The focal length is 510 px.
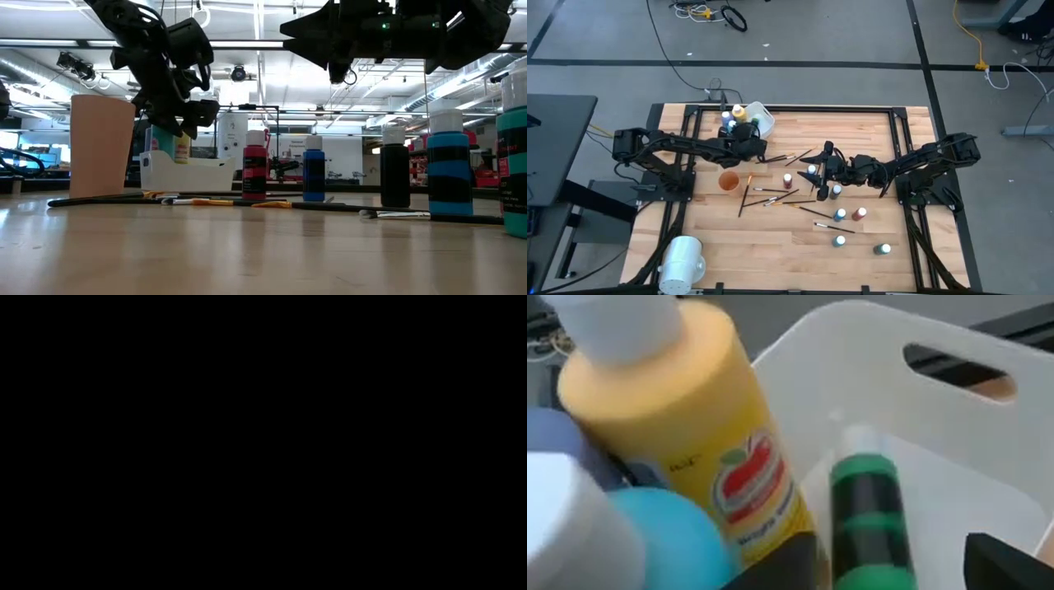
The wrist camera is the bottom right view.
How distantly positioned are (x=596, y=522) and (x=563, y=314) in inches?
2.72

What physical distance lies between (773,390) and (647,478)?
0.111m

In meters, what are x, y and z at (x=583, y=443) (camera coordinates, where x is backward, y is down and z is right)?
(-0.127, 0.000, -0.049)

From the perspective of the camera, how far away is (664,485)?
0.143 meters

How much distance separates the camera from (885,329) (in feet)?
0.782

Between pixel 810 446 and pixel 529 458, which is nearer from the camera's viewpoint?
pixel 529 458

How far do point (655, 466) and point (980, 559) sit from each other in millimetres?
87

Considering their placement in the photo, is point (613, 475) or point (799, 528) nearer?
point (613, 475)

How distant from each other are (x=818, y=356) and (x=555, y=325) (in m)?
2.227

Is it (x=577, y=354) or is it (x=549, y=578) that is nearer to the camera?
(x=549, y=578)

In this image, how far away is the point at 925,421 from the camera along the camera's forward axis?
0.856 ft

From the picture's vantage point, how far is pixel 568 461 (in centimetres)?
7.7

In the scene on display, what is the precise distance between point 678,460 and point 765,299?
197.4 centimetres

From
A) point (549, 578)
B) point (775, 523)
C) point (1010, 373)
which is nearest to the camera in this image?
point (549, 578)

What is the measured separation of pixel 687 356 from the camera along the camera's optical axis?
13.1 cm

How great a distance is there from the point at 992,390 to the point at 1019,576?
0.771 feet

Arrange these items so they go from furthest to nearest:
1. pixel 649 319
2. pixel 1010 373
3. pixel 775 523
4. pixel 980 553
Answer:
pixel 1010 373 → pixel 775 523 → pixel 649 319 → pixel 980 553

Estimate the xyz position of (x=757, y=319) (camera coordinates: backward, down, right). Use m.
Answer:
(-1.942, -0.461, -0.116)

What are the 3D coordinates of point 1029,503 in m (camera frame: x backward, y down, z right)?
(-0.233, 0.030, 0.117)

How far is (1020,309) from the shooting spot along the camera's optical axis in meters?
1.625

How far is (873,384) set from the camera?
0.265 meters

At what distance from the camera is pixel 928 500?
0.250m

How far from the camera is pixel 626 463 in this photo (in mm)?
140
